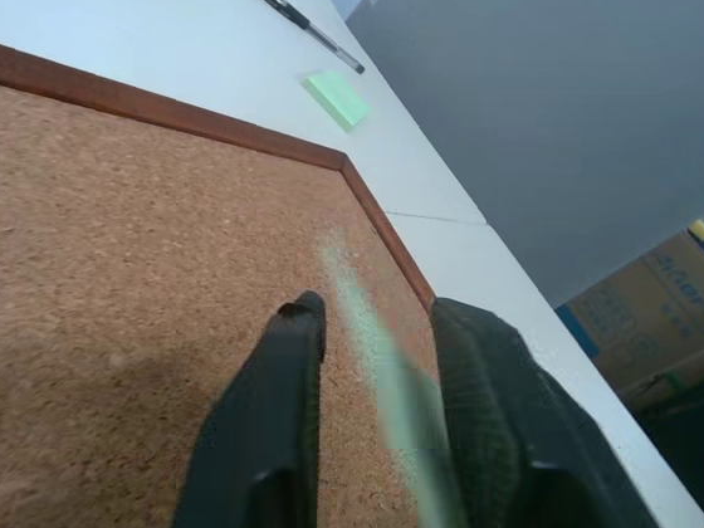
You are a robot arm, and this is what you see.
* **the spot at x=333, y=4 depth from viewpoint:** 717 mm.
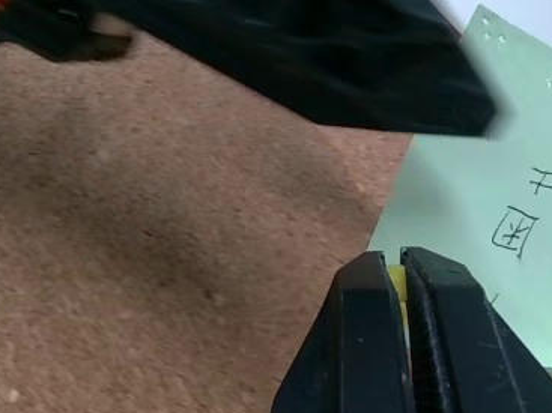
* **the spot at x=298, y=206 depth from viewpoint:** 208 mm.
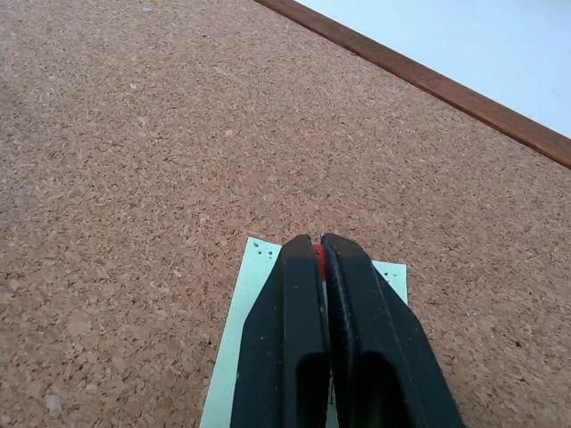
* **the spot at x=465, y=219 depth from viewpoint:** 126 mm.
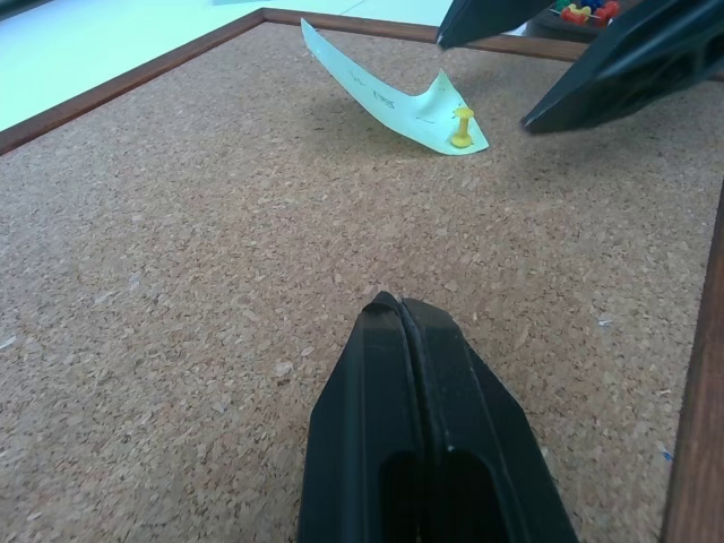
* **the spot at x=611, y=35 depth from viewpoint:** 112 mm.
